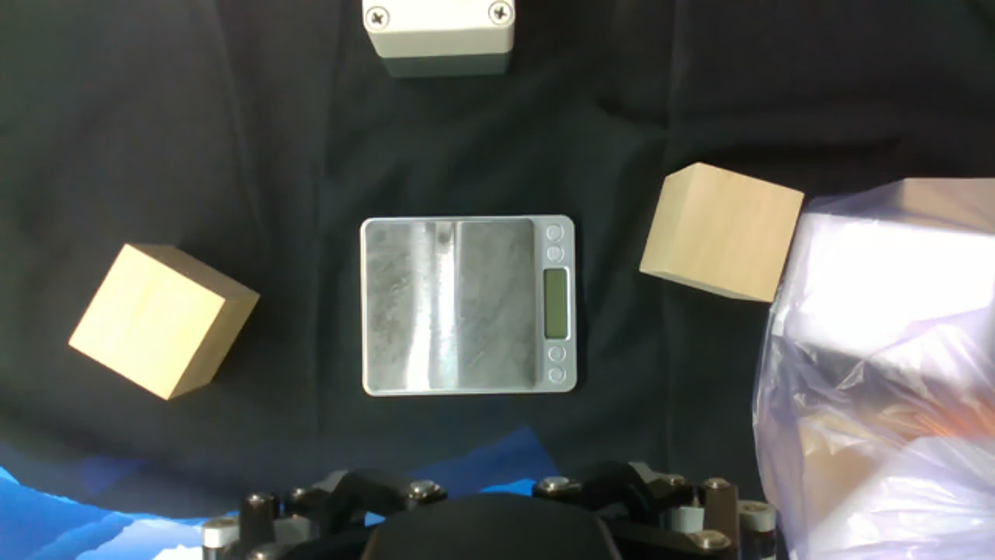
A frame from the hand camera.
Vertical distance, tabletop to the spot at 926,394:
11 centimetres
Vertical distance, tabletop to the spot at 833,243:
6 centimetres
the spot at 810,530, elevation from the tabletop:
10 centimetres
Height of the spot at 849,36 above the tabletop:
0 centimetres
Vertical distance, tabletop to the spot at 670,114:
0 centimetres
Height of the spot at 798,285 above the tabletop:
5 centimetres
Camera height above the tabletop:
42 centimetres
